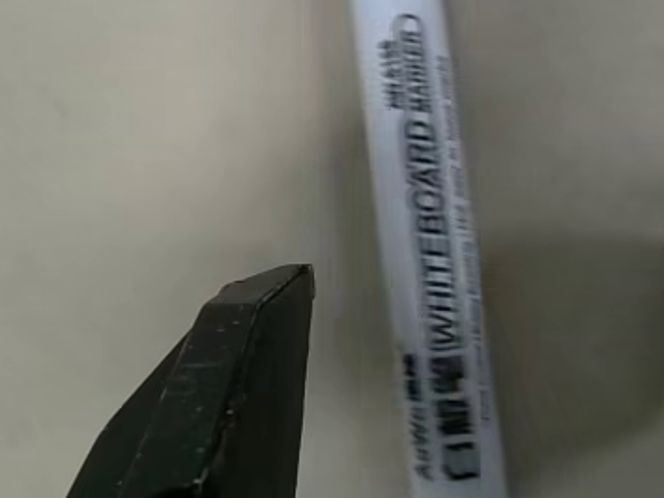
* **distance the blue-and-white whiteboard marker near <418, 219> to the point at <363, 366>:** 2.5 centimetres
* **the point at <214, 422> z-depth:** 6.8 centimetres
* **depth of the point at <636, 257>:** 10.4 centimetres
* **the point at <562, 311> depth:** 10.6 centimetres
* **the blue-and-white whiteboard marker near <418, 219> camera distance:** 10.3 centimetres
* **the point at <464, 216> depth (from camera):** 10.4 centimetres
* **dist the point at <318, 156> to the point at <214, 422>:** 5.7 centimetres
